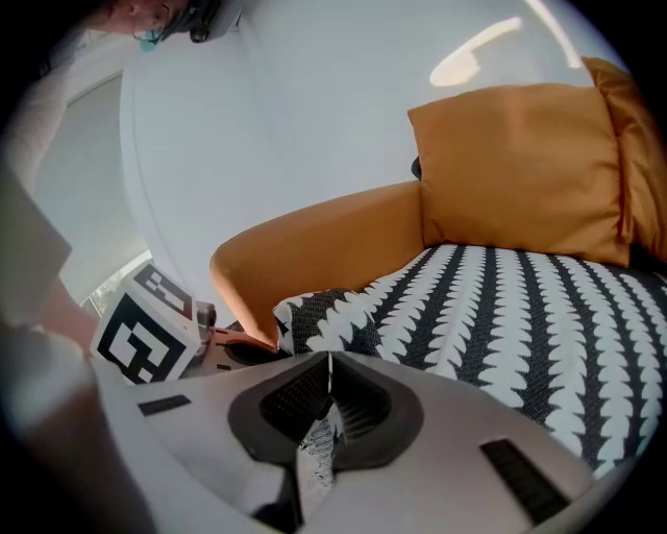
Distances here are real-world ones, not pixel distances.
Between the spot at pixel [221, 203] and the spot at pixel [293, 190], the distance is 44.9 centimeters.
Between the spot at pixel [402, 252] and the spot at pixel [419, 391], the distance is 29.7 centimeters.
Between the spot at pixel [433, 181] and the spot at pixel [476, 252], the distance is 18.1 centimeters.
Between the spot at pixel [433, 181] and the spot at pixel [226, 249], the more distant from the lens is the spot at pixel [433, 181].
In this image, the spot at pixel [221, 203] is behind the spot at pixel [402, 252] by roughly 46.5 centimeters.
